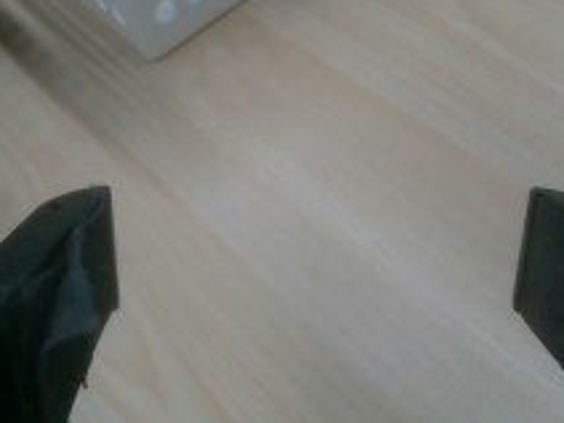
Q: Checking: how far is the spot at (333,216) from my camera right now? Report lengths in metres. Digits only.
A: 0.195
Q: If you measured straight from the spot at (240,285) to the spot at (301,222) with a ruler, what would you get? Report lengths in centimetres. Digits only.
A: 3.0
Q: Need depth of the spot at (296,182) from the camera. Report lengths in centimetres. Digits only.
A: 20.5
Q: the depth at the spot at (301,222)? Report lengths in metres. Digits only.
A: 0.196
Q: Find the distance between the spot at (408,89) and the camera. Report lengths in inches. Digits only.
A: 8.6
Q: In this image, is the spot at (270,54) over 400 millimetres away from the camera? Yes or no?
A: No.
